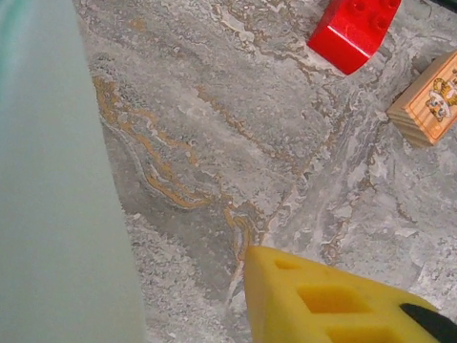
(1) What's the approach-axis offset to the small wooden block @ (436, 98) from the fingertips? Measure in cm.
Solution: 13.4
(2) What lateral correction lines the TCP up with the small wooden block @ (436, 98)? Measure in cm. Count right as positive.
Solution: 15.2
